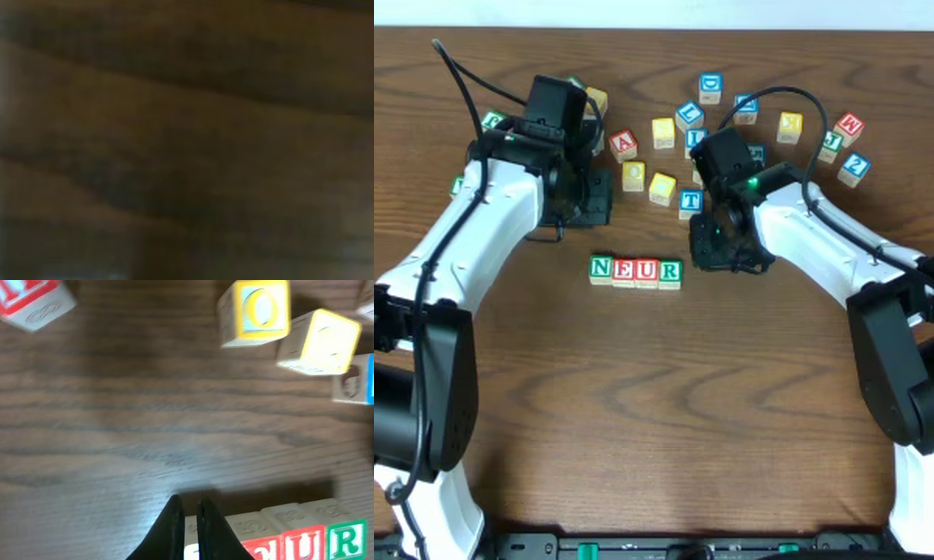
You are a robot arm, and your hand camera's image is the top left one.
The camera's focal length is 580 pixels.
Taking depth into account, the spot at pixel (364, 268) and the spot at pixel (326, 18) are 38 mm apart.
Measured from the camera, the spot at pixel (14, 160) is 86 mm away.
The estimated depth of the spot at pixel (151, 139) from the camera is 88 mm.
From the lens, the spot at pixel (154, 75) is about 87 mm away.
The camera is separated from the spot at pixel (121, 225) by 90 mm.
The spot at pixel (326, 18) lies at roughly 88 mm from the camera.
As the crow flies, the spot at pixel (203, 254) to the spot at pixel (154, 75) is 29 mm.
